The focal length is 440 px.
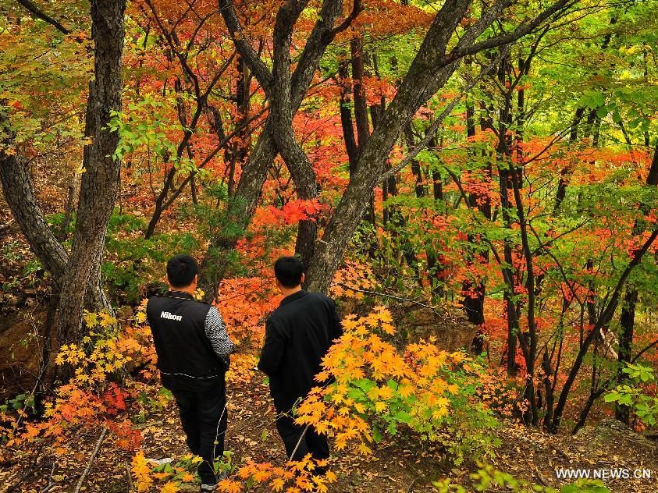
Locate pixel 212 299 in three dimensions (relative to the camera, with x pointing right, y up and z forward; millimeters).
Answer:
(-1908, -865, 7275)

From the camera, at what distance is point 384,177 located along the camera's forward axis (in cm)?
591

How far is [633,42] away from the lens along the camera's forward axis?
7830mm

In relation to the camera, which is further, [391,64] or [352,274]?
[391,64]

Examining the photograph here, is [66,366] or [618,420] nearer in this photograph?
[66,366]

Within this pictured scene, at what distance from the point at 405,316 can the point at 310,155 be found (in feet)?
20.7

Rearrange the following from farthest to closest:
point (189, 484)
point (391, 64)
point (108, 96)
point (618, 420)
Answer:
point (391, 64)
point (618, 420)
point (108, 96)
point (189, 484)

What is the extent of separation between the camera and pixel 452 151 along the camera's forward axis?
34.3ft

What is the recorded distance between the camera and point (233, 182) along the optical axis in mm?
11274

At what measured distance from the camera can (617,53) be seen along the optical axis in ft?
27.2

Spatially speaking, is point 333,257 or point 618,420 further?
point 618,420

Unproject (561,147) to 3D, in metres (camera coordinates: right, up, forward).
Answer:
(5.02, 2.15, 9.64)

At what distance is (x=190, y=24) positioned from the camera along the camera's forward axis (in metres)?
9.23

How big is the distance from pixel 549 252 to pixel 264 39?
7.92 metres

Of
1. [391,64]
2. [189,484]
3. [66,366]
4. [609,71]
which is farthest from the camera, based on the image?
[391,64]

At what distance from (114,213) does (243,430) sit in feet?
20.0

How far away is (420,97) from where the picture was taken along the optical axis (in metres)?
5.50

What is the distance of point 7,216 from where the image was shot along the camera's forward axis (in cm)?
911

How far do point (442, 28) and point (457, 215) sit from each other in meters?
5.82

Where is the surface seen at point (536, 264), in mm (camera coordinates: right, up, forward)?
(5135, -455, 11050)

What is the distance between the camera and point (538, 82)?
9.25 m

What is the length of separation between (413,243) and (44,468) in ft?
25.0

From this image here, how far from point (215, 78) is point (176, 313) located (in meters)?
6.86
